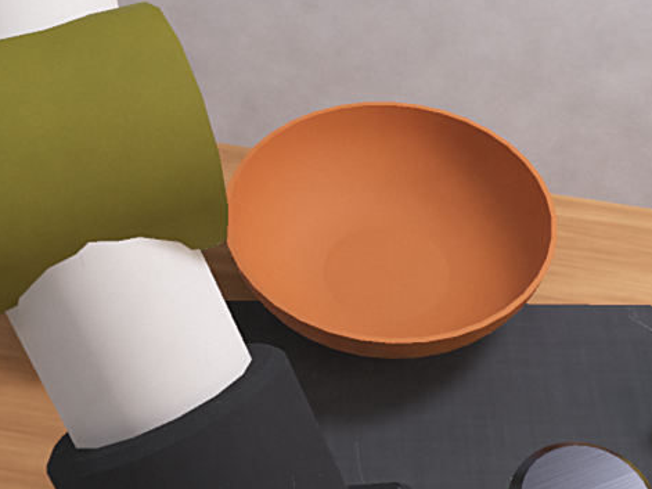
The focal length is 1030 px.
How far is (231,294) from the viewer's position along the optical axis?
573 millimetres

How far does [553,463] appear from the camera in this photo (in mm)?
349

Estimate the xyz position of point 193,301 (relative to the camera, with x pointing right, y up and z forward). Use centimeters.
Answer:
(-3.4, -1.5, 26.7)

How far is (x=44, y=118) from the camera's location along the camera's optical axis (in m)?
0.243

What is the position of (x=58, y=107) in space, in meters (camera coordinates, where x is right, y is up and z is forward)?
(-0.062, 0.032, 0.245)

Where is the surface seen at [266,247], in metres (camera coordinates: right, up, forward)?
(-0.033, -0.002, 0.570)

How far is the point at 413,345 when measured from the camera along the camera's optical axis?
0.486 meters

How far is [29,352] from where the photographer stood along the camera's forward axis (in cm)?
26.9

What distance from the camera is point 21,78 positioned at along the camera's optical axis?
24.6 cm

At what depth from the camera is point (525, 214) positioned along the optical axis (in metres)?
0.569

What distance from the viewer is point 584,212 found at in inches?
24.40

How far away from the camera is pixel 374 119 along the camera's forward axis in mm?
605
